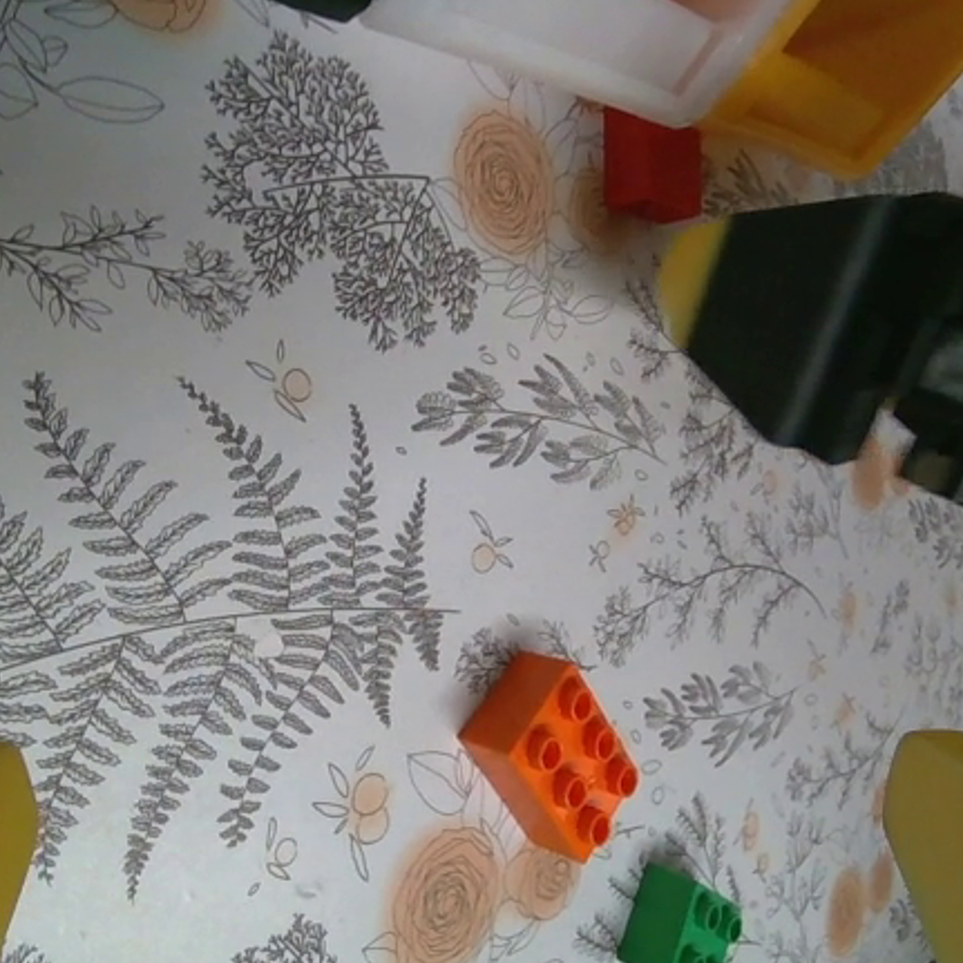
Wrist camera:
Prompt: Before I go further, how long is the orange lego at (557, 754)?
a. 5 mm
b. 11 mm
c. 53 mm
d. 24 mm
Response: c. 53 mm

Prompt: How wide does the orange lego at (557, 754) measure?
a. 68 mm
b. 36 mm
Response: b. 36 mm

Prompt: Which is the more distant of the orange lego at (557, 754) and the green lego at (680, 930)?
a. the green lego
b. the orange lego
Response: a. the green lego

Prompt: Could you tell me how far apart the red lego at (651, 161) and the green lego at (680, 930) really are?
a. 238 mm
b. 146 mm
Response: a. 238 mm

